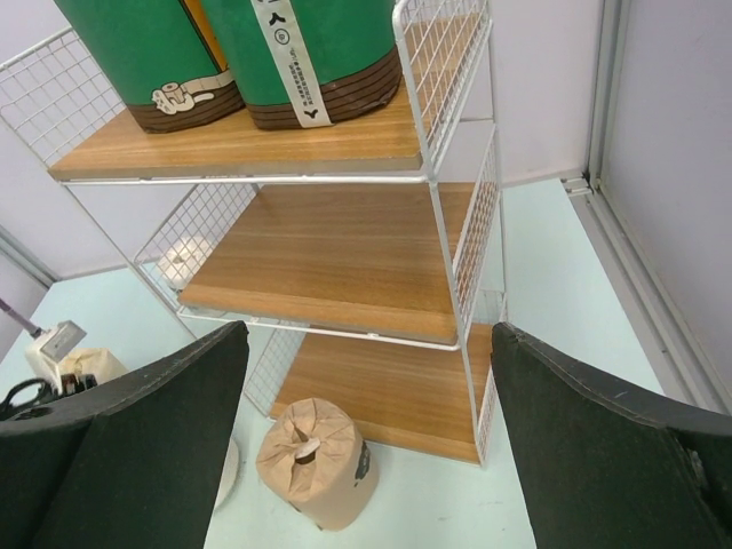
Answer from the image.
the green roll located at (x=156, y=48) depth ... 276mm
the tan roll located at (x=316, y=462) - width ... 96mm
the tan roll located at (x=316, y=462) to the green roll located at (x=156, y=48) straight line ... 376mm
